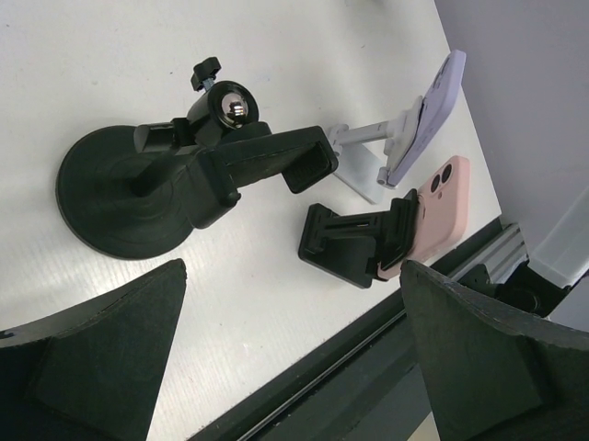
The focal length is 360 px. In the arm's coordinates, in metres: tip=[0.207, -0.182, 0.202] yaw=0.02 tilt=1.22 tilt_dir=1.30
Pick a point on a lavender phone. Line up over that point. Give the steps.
Lavender phone: pixel (438, 103)
Where the gripper would land: (151, 289)
Offset right in the picture ~ 0.181 m
Offset up in the picture ~ 0.161 m
Picture right, in the arm's axes = (cos(yaw), sin(yaw)) = (cos(0.02), sin(0.02)) = (1.000, 0.020)
Picture up, in the arm's axes = (-sin(yaw), cos(yaw)) = (-0.020, 1.000)
Move = offset right * picture right + offset up * picture up = 0.181 * (1.000, 0.020) + 0.161 * (-0.020, 1.000) = (0.178, 0.165) m
New position = tip + move = (0.207, -0.182) + (0.178, 0.165) = (0.385, -0.017) m
Length of the move = sqrt(0.178**2 + 0.165**2) = 0.243 m
Lined up already (within 0.02 m)? 0.243 >= 0.02, so no
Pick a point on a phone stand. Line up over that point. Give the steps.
Phone stand: pixel (344, 245)
Where the gripper would land: (151, 289)
Offset right in the picture ~ 0.214 m
Offset up in the picture ~ 0.060 m
Picture right, in the arm's axes = (cos(yaw), sin(yaw)) = (cos(0.02), sin(0.02)) = (1.000, 0.020)
Picture up, in the arm's axes = (-sin(yaw), cos(yaw)) = (-0.020, 1.000)
Move = offset right * picture right + offset up * picture up = 0.214 * (1.000, 0.020) + 0.060 * (-0.020, 1.000) = (0.213, 0.064) m
New position = tip + move = (0.207, -0.182) + (0.213, 0.064) = (0.420, -0.118) m
Length of the move = sqrt(0.213**2 + 0.064**2) = 0.222 m
Lined up already (within 0.02 m)? 0.222 >= 0.02, so no
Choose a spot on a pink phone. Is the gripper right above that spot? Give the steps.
Pink phone: pixel (443, 213)
Where the gripper would land: (151, 289)
Offset right in the picture ~ 0.165 m
Offset up in the picture ~ 0.057 m
Picture right, in the arm's axes = (cos(yaw), sin(yaw)) = (cos(0.02), sin(0.02)) = (1.000, 0.020)
Picture up, in the arm's axes = (-sin(yaw), cos(yaw)) = (-0.020, 1.000)
Move = offset right * picture right + offset up * picture up = 0.165 * (1.000, 0.020) + 0.057 * (-0.020, 1.000) = (0.164, 0.060) m
New position = tip + move = (0.207, -0.182) + (0.164, 0.060) = (0.371, -0.122) m
Length of the move = sqrt(0.164**2 + 0.060**2) = 0.175 m
Lined up (within 0.02 m)? 0.175 >= 0.02, so no
